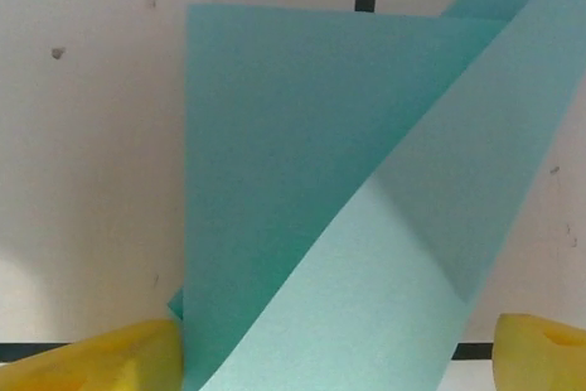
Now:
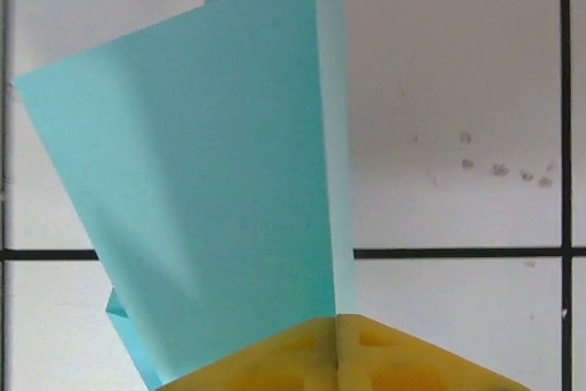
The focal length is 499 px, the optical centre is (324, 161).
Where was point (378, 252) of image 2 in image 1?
[479, 349]
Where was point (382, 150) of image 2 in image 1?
[504, 188]
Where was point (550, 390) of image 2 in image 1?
out of view
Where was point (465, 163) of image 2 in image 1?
out of view
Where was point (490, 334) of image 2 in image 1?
out of view
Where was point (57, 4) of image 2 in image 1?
out of view
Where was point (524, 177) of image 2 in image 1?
out of view
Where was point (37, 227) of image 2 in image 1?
out of view
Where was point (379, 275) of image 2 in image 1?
[478, 383]
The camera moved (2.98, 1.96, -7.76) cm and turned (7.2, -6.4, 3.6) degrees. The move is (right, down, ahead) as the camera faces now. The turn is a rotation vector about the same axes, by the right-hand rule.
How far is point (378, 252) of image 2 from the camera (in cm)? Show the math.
In image 1: (479, 349)
Lens distortion: small
With the camera's turn undone = (479, 349) rotated by (-7.2, 6.4, -3.6) degrees = (569, 422)
Parallax in x = 569 - 378 = 191 px
Pixels from centre = 569 - 324 = 245 px
Depth = (focal length · move right - pixels from centre · move ahead) / parallax = (499 · 2.98 - 245 · (-7.76)) / 191 = (1487.02 - (-1901.2)) / 191 = 3388.22 / 191 = 17.7 cm
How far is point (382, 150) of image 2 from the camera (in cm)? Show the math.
In image 1: (504, 188)
Lens distortion: small
With the camera's turn undone = (504, 188) rotated by (-7.2, 6.4, -3.6) degrees = (577, 241)
Parallax in x = 577 - 382 = 195 px
Pixels from centre = 577 - 324 = 253 px
Depth = (focal length · move right - pixels from centre · move ahead) / parallax = (499 · 2.98 - 253 · (-7.76)) / 195 = (1487.02 - (-1963.28)) / 195 = 3450.3 / 195 = 17.7 cm
